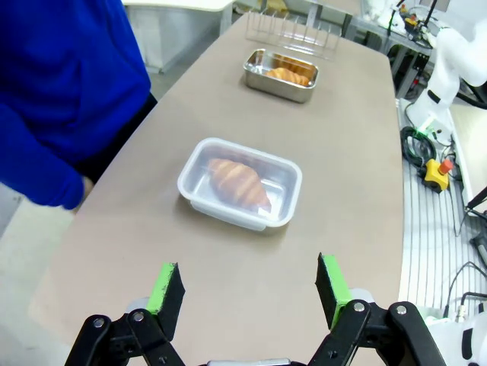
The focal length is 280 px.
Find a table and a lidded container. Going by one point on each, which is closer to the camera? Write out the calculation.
Table: at (358, 198), depth ≈ 52.4 cm
Lidded container: at (240, 183), depth ≈ 47.2 cm
Compare the depths: 47.2 < 52.4
Closer: lidded container
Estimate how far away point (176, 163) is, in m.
0.526
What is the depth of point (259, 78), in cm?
63.8
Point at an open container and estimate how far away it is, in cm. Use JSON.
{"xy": [280, 74], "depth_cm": 66.0}
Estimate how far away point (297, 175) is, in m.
0.467
